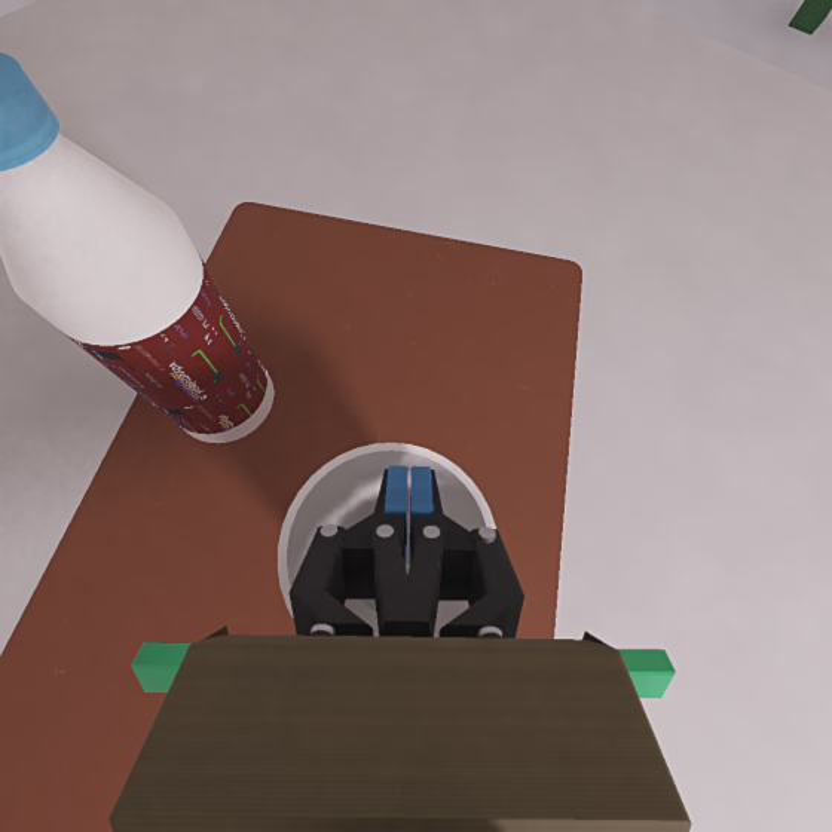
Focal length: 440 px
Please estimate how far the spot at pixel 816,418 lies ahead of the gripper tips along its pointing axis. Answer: Roughly 4.9 inches.
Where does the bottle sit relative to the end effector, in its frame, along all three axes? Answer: Left by 3.8 inches, up by 2.7 inches, forward by 1.2 inches.
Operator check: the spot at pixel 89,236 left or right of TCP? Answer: Left.
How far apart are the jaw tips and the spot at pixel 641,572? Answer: Roughly 6.5 inches.
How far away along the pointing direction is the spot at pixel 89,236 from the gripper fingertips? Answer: Roughly 1.1 inches.
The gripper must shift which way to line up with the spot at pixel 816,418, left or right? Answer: Right.
